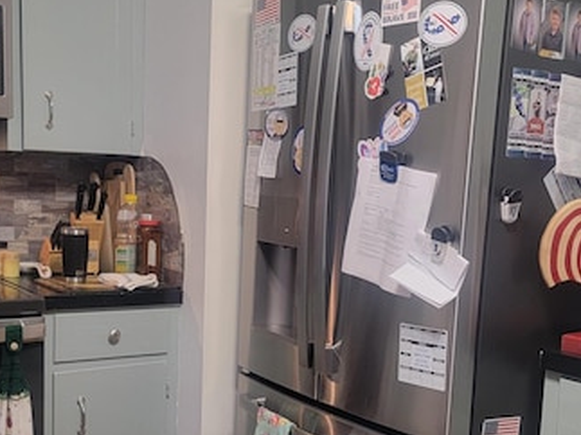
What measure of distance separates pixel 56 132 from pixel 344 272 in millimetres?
1176

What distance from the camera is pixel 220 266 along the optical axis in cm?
242

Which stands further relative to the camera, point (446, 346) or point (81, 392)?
point (81, 392)

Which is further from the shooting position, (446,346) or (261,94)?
(261,94)

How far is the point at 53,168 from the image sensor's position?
9.31 ft

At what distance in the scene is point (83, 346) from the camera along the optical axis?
7.63 ft

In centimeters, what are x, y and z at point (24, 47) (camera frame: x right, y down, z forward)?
(-84, -53, 248)

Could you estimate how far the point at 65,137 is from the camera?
8.48 feet

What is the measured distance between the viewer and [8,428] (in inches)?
82.7

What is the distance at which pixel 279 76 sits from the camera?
7.18ft

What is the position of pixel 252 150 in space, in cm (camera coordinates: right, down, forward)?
(-11, -19, 229)

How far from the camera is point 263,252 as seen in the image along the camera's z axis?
2.27 metres

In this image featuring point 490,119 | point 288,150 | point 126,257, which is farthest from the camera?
point 126,257

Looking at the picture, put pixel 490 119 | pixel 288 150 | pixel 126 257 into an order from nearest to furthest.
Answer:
1. pixel 490 119
2. pixel 288 150
3. pixel 126 257

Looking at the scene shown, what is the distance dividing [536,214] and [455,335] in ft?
1.12

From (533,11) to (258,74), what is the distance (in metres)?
0.79

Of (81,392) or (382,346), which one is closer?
(382,346)

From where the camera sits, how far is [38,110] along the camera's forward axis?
2.53m

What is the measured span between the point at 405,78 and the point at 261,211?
611mm

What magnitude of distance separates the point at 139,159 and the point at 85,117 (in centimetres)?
27

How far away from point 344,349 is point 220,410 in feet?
2.18

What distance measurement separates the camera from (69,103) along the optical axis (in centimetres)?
258

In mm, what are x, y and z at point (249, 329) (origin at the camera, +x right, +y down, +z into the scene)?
(-124, 337, 2321)
